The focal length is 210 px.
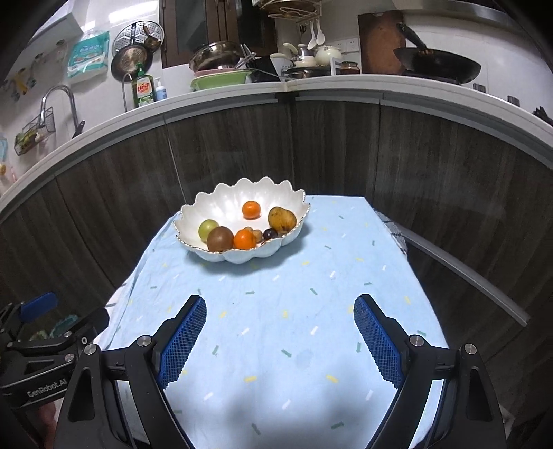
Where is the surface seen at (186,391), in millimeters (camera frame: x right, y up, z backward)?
(-118, -194, -199)

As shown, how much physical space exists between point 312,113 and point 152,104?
49.5 cm

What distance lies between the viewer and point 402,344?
0.066 meters

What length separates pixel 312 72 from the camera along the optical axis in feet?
3.051

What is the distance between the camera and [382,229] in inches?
16.49

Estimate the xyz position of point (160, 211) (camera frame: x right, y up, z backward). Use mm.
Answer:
(-386, 86, -612)

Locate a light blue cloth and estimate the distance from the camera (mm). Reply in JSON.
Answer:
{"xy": [286, 311], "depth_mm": 301}

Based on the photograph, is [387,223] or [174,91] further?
[174,91]

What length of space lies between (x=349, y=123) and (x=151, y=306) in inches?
25.16

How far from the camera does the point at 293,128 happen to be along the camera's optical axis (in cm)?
71.9

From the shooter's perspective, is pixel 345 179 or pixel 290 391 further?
pixel 345 179

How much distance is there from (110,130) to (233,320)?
1.904ft

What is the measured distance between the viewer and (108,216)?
1.664ft

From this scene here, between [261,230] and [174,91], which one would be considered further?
[174,91]

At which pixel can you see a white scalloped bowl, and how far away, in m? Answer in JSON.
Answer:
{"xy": [221, 204], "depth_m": 0.518}

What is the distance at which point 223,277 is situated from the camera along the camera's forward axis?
365 millimetres

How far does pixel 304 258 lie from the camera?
15.30 inches

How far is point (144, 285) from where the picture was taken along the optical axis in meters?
0.351

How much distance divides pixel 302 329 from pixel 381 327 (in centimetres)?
21.4
